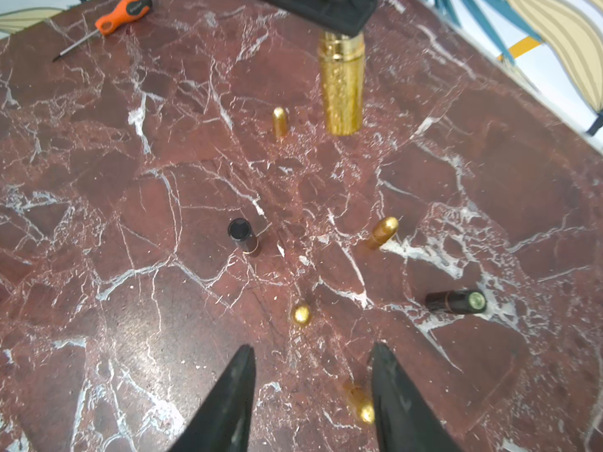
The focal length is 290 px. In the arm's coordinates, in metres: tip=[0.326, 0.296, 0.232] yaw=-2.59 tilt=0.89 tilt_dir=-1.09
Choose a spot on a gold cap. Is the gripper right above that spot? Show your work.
Gold cap: pixel (361, 404)
Spot straight below the gripper: (293, 343)
Offset right in the picture: about 0.051 m
Offset up in the picture: about -0.037 m
Picture right, in the arm's axes = (cos(yaw), sin(yaw)) = (cos(-2.59), sin(-2.59)) = (-0.852, -0.524)
Picture up, in the arm's axes = (-sin(yaw), cos(yaw)) = (0.524, -0.852)
Move = offset right * picture right + offset up * picture up = 0.051 * (-0.852, -0.524) + (-0.037) * (0.524, -0.852) = (-0.063, 0.005) m
Target = tip + move = (0.326, 0.296) + (-0.063, 0.005) = (0.263, 0.301) m
Length of the move = sqrt((-0.063)^2 + 0.005^2) = 0.063 m
Lined up (within 0.02 m)? 0.063 >= 0.02, so no
